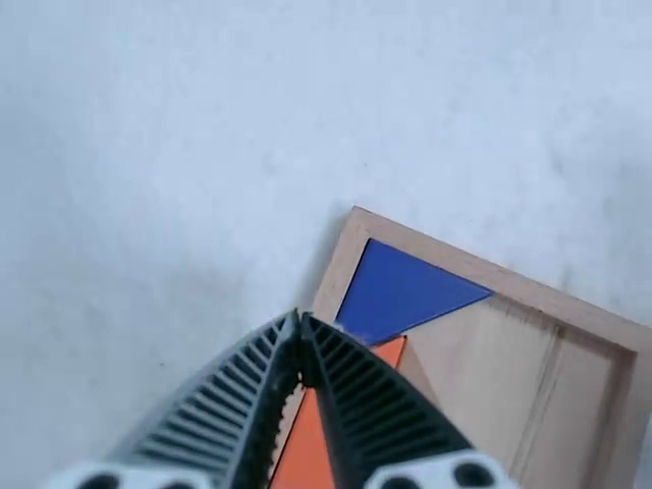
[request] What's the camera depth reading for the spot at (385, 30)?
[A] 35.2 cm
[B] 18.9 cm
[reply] [B]
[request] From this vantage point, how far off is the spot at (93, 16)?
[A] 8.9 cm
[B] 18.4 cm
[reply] [B]
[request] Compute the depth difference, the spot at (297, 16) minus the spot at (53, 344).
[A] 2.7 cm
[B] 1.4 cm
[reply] [A]
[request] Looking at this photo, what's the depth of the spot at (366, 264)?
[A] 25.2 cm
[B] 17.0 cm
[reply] [B]
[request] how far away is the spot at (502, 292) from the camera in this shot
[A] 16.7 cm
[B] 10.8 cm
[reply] [A]
